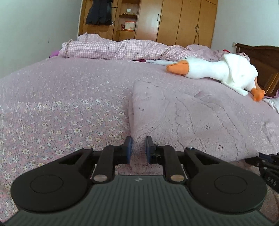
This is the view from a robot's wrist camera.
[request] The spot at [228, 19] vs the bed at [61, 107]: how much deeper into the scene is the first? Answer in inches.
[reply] 52.9
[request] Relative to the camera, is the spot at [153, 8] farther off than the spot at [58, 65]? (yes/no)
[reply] yes
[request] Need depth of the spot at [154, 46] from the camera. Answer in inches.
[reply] 33.9
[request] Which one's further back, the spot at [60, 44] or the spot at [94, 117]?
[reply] spot at [60, 44]
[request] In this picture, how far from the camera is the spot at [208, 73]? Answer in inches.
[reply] 27.3
